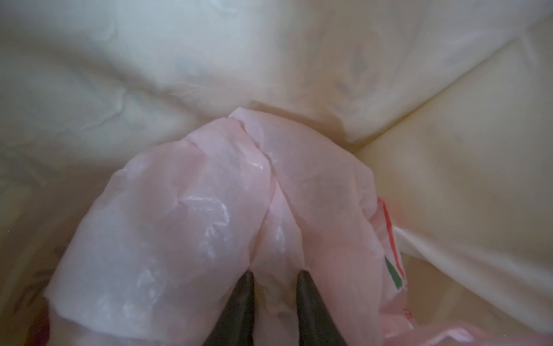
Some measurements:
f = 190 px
In camera coordinates, the point at (99, 321) has a depth of 7.0 centimeters.
The plastic bag located at (179, 224) sits 8.2 centimeters from the camera.
The camera sees the point at (247, 320) at a depth of 7.1 centimeters.
From where the picture was taken, the point at (212, 195) is about 8.7 centimeters away.
The distance from the camera to the point at (164, 270) comes out to 7.4 centimeters.
From the look of it, the point at (211, 270) is 7.9 centimeters from the camera.
